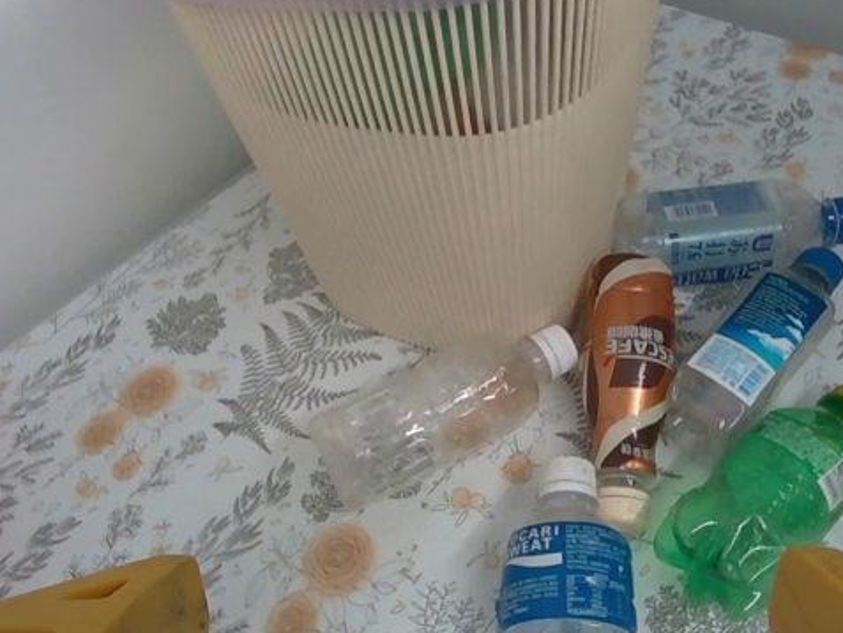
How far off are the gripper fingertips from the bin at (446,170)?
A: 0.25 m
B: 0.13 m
A

